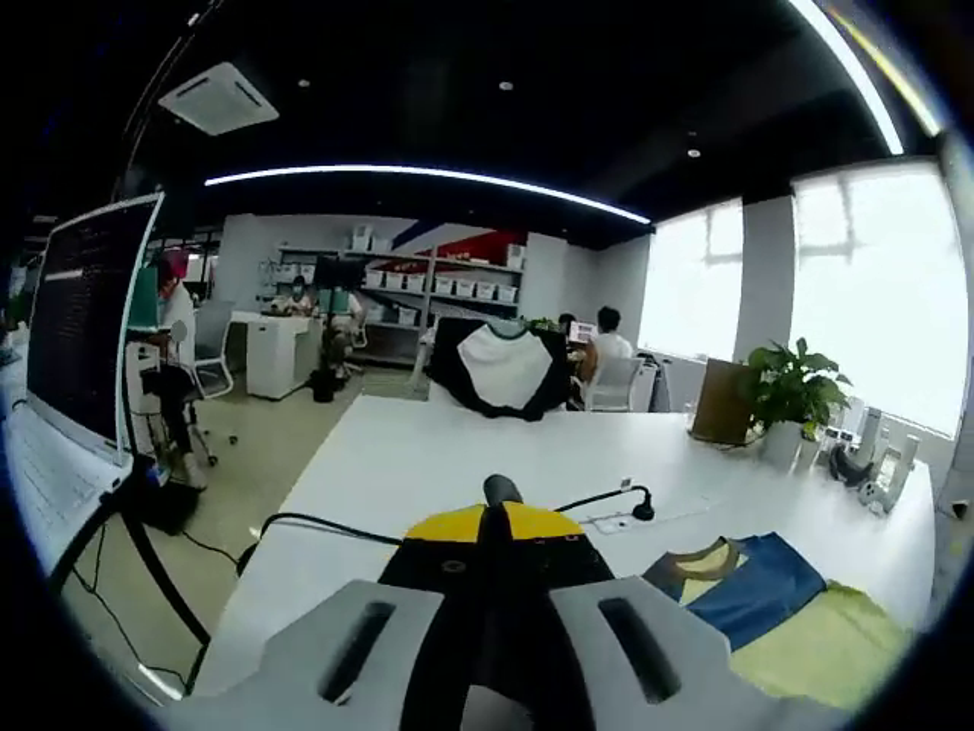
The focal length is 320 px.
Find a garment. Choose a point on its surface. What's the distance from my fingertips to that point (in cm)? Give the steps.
Where the fingertips would meet: at (491, 484), depth ≈ 12.4 cm
Garment: at (502, 376), depth ≈ 100.9 cm
Ahead = object depth − fingertip depth = 100.9 − 12.4 = 88.5 cm
Right of the fingertips ≈ 1.8 cm
Down from the fingertips ≈ 0.0 cm
Distance = √(ahead² + right² + down²) = √(88.5² + 1.8² + 0.0²) = 88.5 cm
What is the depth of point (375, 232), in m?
4.793
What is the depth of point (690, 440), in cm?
81.2
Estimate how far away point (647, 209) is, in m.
3.655
